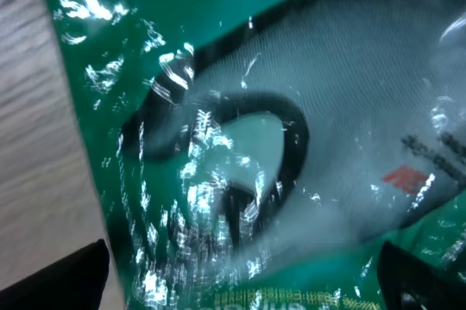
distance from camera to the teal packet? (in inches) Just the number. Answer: 3.4
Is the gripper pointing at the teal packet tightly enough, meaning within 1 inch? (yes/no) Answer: No
